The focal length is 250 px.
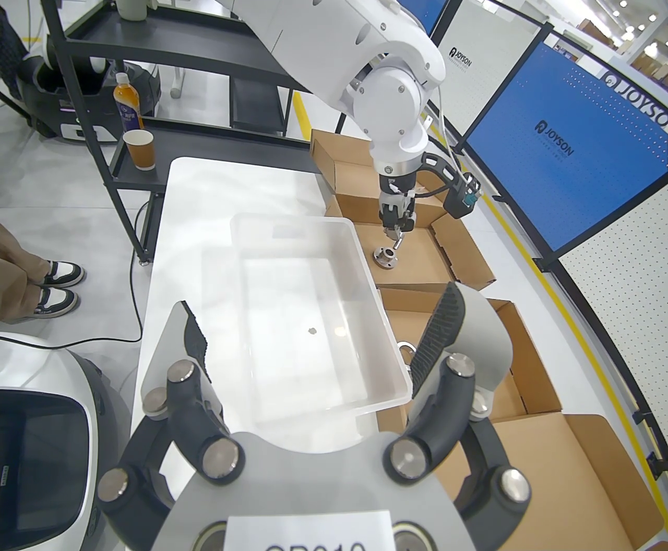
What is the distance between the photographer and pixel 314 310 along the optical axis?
41.1cm

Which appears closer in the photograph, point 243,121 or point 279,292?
point 279,292

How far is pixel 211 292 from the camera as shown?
37.3 cm

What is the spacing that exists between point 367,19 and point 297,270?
1.107 ft

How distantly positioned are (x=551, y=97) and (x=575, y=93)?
0.509 ft

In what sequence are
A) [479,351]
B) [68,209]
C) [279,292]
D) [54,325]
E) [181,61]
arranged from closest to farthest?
[479,351], [279,292], [181,61], [54,325], [68,209]

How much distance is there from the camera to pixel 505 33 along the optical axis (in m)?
1.791

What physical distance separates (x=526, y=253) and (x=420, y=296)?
1.927m

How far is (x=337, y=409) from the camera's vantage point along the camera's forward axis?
339 mm

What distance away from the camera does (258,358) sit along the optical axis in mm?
346

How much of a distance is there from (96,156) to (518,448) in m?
1.024

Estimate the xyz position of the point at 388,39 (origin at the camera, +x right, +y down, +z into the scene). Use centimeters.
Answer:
(6.0, -22.5, 22.9)

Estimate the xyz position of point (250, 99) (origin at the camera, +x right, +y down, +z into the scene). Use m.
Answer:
(-0.487, -1.089, 1.552)

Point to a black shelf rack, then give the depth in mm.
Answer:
(171, 57), 532 mm

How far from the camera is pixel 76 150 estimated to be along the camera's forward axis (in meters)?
1.201

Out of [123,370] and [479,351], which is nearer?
[479,351]

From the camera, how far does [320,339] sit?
38.7 cm

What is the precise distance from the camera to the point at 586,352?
1.405 meters
